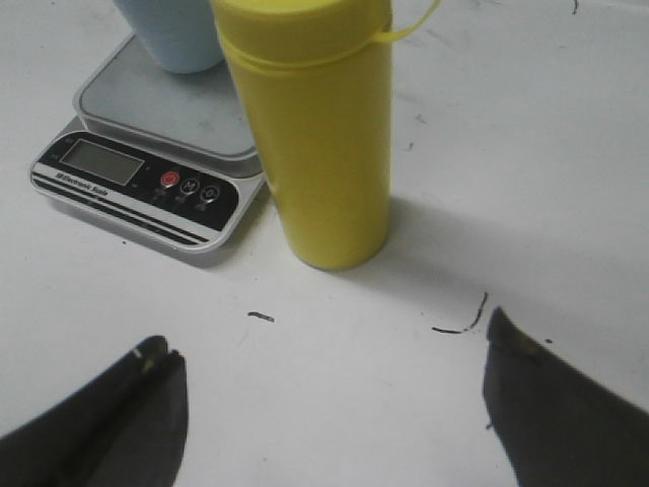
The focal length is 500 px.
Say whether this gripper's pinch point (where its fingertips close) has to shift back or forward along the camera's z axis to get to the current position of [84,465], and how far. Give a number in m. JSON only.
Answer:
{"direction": "back", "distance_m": 0.043}

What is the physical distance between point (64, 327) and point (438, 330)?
0.682ft

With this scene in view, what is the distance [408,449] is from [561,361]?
0.159m

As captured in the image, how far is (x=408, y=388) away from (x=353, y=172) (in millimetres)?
112

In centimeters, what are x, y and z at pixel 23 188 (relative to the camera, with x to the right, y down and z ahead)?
(-20.3, -3.0, 34.4)

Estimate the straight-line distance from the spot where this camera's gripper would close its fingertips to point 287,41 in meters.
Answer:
0.100

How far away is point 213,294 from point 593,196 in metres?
0.230

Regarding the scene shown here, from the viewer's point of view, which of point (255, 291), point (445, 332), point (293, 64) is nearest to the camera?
point (293, 64)

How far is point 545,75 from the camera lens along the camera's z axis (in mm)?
352

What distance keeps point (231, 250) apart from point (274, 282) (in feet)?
0.116

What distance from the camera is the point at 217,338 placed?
0.273 metres

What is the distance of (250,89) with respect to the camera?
180 mm

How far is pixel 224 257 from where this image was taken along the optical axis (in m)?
0.299

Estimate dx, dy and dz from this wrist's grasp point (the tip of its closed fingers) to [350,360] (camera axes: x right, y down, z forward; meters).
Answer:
(0.012, 0.035, 0.143)

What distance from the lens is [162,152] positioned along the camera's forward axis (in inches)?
12.47

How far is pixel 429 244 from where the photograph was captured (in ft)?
0.956

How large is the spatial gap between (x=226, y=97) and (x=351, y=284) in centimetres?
14.3

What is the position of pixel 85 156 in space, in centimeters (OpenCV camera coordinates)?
(-15.2, -4.8, 32.4)

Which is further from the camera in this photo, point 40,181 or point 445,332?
point 40,181

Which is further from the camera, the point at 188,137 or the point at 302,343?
the point at 188,137

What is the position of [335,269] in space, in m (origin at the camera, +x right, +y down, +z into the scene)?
(0.008, 0.022, 0.286)

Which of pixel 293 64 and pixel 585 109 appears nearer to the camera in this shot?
pixel 293 64

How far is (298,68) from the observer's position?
16.4cm

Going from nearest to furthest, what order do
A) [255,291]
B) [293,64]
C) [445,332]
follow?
[293,64] → [445,332] → [255,291]

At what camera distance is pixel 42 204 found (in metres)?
0.334

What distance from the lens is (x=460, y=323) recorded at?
0.265 metres

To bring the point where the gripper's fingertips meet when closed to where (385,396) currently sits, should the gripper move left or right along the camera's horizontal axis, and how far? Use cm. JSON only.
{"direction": "right", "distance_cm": 2.9}
